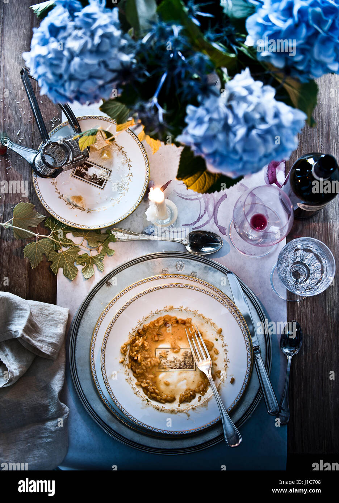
Does a 20 centimetres opening suffice to grasp the pewter charger plate at x=86, y=334 across its width? Yes or no? -> no
Report the longest visible dimension of the silver knife. Measure in cm. A rough figure will do. Just the number. -> 24
Any idea how wide the gold rimmed plate at x=181, y=306 is? Measure in cm. A rough figure will do. Just the number. -> 25
How long is the silver fork in reality? Measure in cm. A rough figure will do. Just the number. -> 20
The length of the silver spoon at x=190, y=242 is what? Measure in cm. A rough figure will do. Just the number. -> 18
